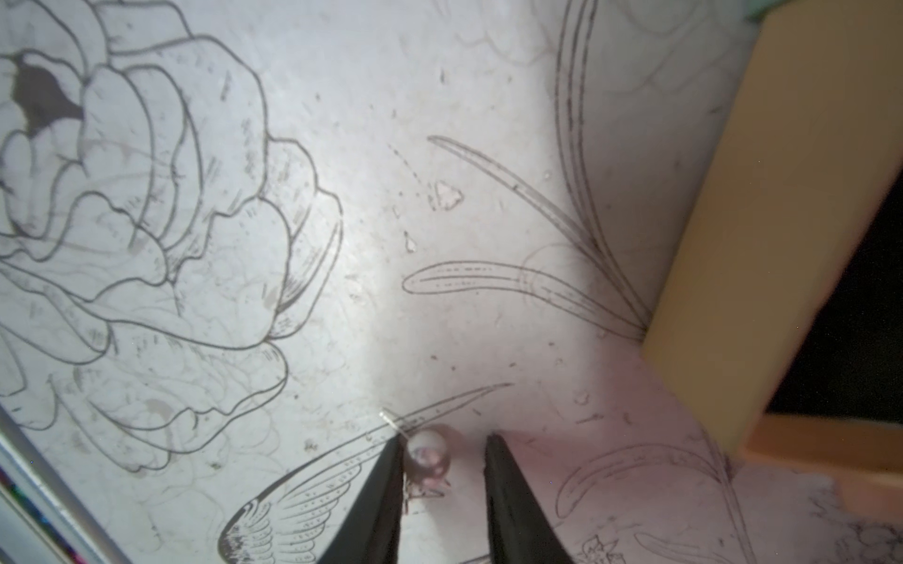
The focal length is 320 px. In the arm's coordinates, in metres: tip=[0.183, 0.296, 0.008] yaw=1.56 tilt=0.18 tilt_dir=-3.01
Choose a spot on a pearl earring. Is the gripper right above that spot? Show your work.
Pearl earring: pixel (429, 455)
Spot straight below the gripper: (445, 457)
Error right in the picture ≈ -0.005 m
Error up in the picture ≈ 0.001 m
Picture right, in the arm's axes = (cos(yaw), sin(yaw)) = (cos(1.56), sin(1.56)) = (0.011, 1.000)
Picture up, in the arm's axes = (-sin(yaw), cos(yaw)) = (-1.000, 0.011)
Move = error right × picture right + error up × picture up = -0.005 × (0.011, 1.000) + 0.001 × (-1.000, 0.011) = (-0.001, -0.005) m
Goal = tip + move = (0.183, 0.296) + (-0.001, -0.005) = (0.182, 0.291) m
Distance to move = √((-0.001)² + (-0.005)²) = 0.005 m
Lined up (within 0.02 m)? 0.005 < 0.02, so yes
